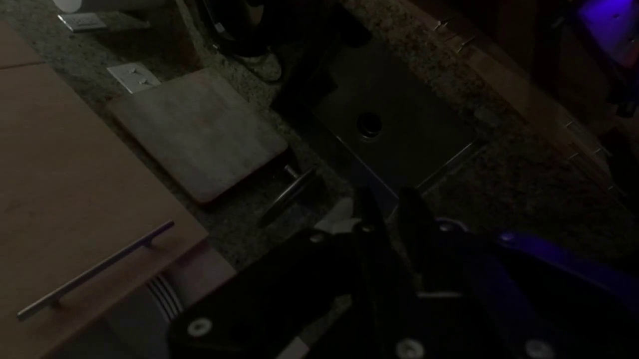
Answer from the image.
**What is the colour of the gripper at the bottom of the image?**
The gripper is black.

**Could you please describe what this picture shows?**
The picture shows a dark, tilted view of a kitchen with a speckled countertop, a sink, a board leaning near a wall outlet, and a wooden cabinet door with a metal bar handle, with part of a black gripper in the foreground.

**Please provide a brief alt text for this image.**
A dimly lit kitchen counter with a sink and a cutting board, seen past a dark gripper.

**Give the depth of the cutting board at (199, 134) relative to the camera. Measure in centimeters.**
107.2

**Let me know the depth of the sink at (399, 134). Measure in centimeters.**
114.8

